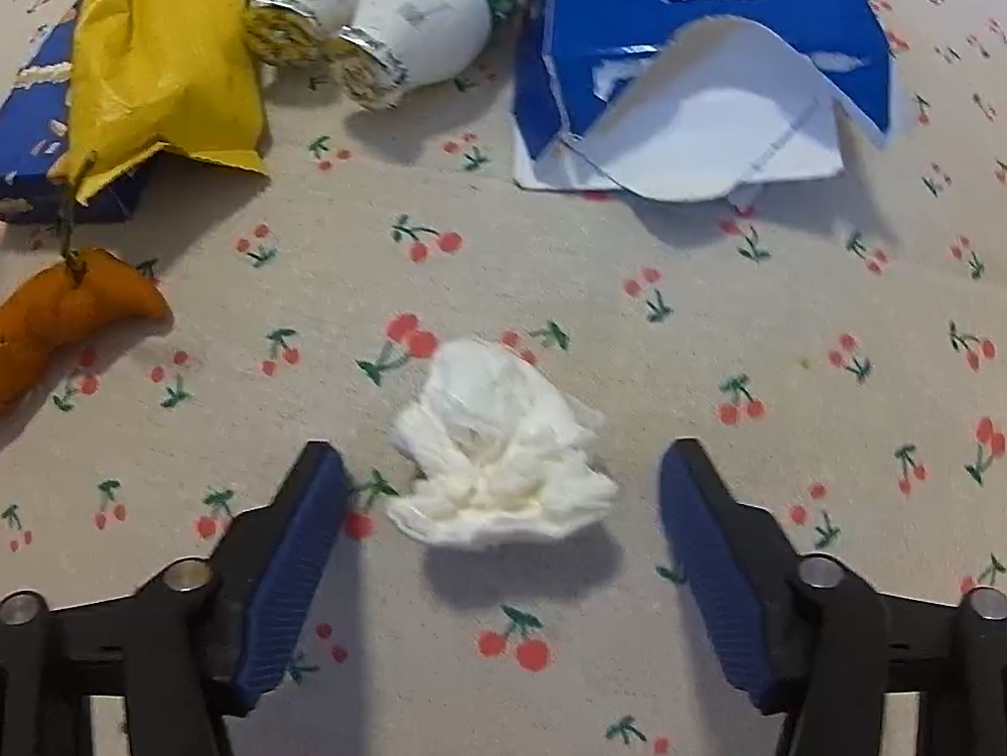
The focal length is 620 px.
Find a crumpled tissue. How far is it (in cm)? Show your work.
Location: (500, 482)
Edges: (394, 437), (592, 455)
Apparent span = sqrt((592 - 394)^2 + (455 - 437)^2) = 199 px
True span ≈ 3.6 cm
Distance from the camera = focal length * true span / apparent span = 620 * 3.6 / 199 = 11.2 cm
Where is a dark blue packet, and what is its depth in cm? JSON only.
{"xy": [17, 149], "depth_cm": 13.7}
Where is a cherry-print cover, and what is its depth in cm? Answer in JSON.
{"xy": [903, 492], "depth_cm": 11.9}
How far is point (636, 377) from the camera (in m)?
0.134
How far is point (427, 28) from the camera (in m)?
0.149
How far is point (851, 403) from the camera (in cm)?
13.0
